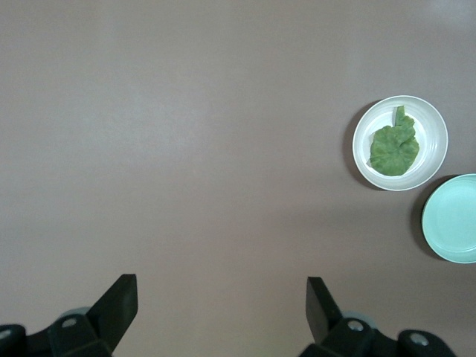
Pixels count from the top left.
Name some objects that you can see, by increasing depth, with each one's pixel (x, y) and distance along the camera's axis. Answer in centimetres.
1. white bowl: [431, 134]; 60.6 cm
2. green lettuce leaf: [393, 149]; 60.9 cm
3. light turquoise plate: [448, 222]; 63.5 cm

